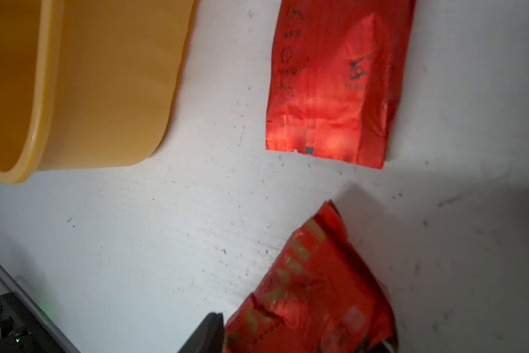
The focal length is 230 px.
The distance from the gripper fingertips to the twelfth bag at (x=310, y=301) is what? Measured at the fingertips, my distance to the twelfth bag is 1.0 inches.
